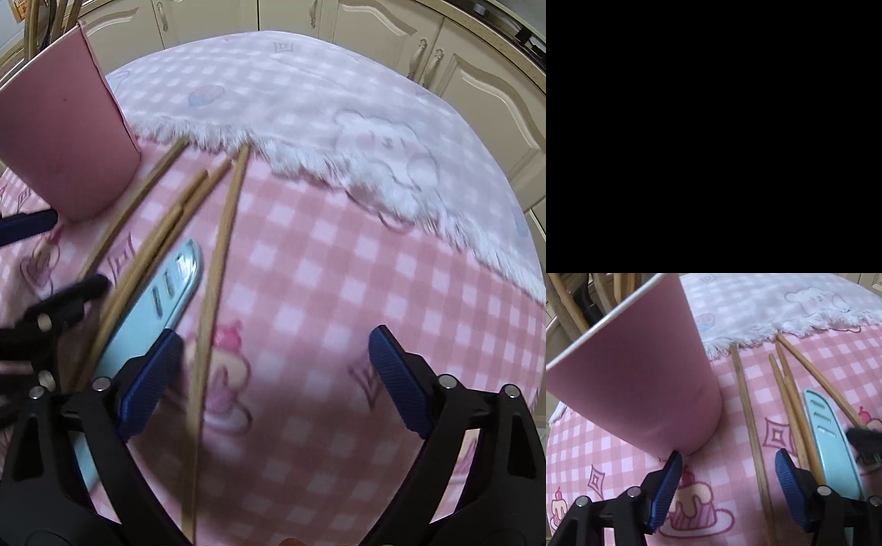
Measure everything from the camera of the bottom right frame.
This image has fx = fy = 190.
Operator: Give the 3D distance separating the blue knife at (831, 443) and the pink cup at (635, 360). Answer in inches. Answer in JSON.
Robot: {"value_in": 5}
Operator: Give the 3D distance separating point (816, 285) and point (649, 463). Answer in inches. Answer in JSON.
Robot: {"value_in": 12}
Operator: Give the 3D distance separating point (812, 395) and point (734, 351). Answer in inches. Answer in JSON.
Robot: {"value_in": 3}
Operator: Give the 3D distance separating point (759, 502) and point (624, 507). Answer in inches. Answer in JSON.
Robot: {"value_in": 3}
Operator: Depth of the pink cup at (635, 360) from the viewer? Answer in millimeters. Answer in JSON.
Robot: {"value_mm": 51}
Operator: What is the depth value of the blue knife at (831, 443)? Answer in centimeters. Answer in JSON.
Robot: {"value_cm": 11}
